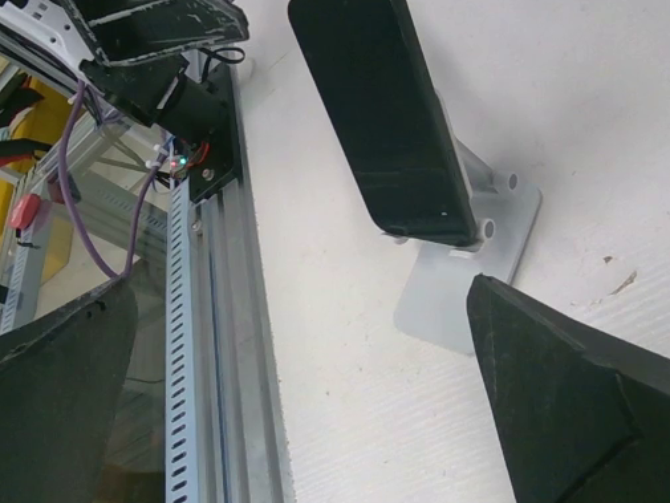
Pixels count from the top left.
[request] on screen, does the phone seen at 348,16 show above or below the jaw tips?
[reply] above
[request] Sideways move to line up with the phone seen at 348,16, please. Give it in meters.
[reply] right 0.019
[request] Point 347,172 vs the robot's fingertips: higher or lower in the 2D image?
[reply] higher
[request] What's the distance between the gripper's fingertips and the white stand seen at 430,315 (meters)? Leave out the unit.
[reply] 0.232
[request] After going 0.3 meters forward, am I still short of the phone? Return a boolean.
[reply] false
